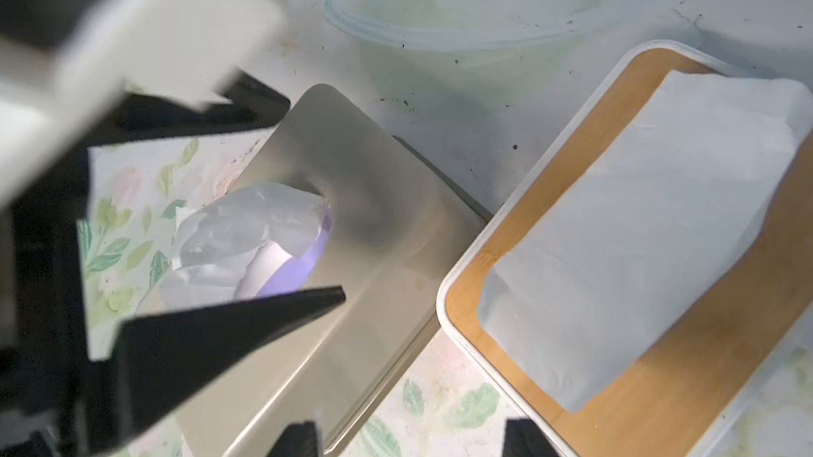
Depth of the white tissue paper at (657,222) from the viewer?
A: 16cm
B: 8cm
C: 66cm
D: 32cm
A: 16cm
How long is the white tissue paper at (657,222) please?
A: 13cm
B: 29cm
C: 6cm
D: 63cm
A: 13cm
